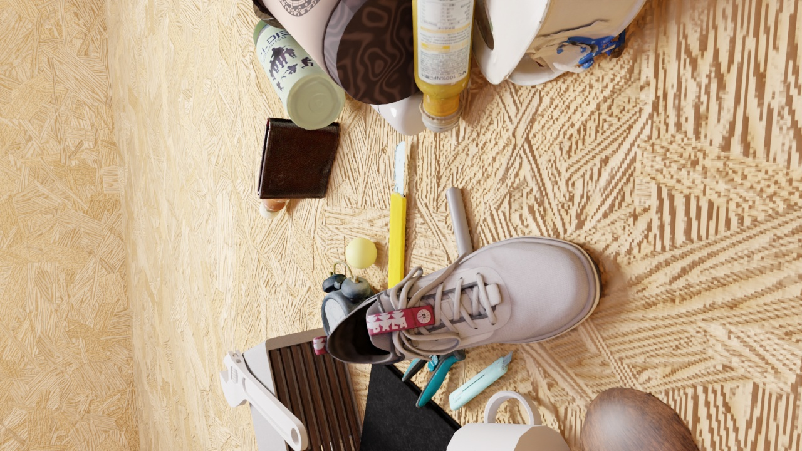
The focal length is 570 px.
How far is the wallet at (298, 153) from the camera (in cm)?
79.1
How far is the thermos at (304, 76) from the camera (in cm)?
78.0
